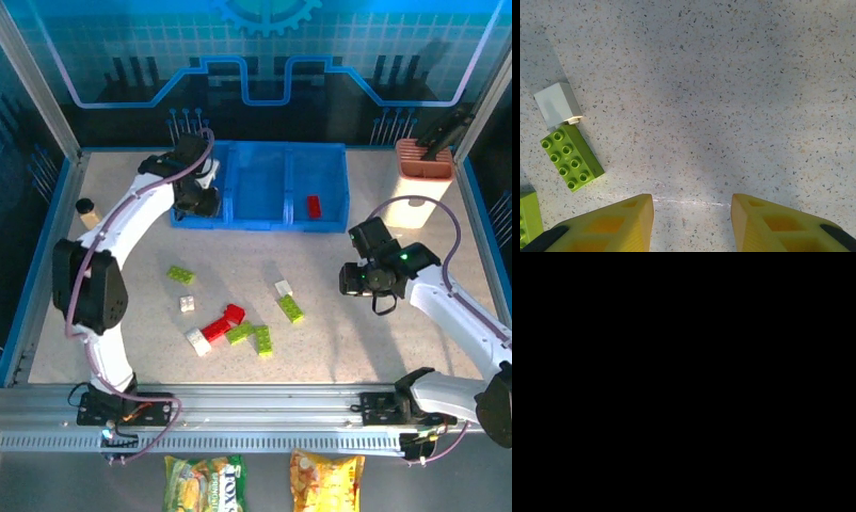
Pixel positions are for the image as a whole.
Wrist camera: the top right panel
**Question:** Guess how far the green lego at (571,158) is from the lens.
a. 13.4 inches
b. 4.9 inches
c. 8.1 inches
**Answer:** c

**Question:** Guess how far the white lego at (558,104) is from the lens.
a. 5.4 inches
b. 8.1 inches
**Answer:** b

**Question:** Hey, how wide's the white lego at (558,104)?
a. 1.4 inches
b. 6.6 inches
c. 3.0 inches
**Answer:** a

